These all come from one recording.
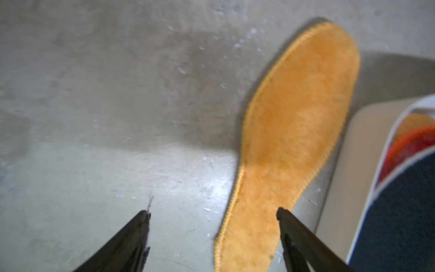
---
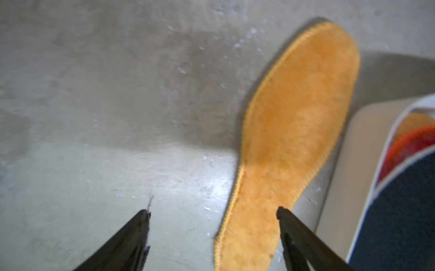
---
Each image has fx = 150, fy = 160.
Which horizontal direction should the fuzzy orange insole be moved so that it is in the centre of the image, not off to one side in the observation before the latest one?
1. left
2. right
1
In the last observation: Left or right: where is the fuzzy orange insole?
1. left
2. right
2
